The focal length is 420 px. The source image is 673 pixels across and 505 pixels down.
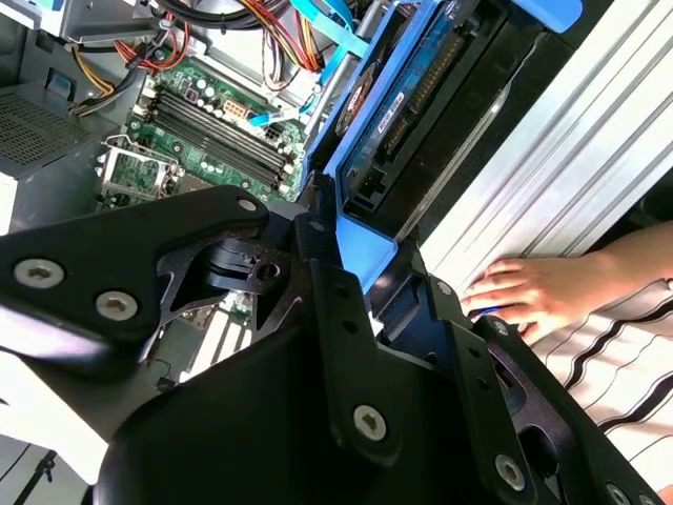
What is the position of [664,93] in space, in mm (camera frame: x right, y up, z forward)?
(310, 147, 388)

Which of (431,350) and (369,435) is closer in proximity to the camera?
(369,435)

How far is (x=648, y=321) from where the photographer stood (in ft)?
1.80

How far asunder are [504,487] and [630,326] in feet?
2.00

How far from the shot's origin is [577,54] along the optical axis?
0.37 metres

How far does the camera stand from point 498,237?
1.545 feet

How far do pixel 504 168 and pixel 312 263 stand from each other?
391mm

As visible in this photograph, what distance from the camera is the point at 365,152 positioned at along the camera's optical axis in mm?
147

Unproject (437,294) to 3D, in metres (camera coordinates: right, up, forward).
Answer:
(0.030, -0.013, 0.119)

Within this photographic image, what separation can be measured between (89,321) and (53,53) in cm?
43.7

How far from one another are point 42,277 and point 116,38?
0.29 metres

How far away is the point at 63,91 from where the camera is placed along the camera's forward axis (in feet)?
1.31

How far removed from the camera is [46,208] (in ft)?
1.14

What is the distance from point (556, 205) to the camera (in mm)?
449

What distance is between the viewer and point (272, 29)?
1.004 ft

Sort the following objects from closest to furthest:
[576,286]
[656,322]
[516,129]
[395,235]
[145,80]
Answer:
[395,235], [145,80], [516,129], [576,286], [656,322]

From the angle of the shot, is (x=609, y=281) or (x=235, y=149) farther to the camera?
(x=609, y=281)

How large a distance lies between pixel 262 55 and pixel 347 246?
29.3cm

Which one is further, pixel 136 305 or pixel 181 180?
pixel 181 180

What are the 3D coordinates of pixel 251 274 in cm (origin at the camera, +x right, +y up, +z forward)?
(-2.1, -0.6, 10.7)

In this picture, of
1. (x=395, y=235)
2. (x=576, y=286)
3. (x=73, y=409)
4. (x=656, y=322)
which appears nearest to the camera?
(x=73, y=409)

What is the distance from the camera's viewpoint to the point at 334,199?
0.464ft
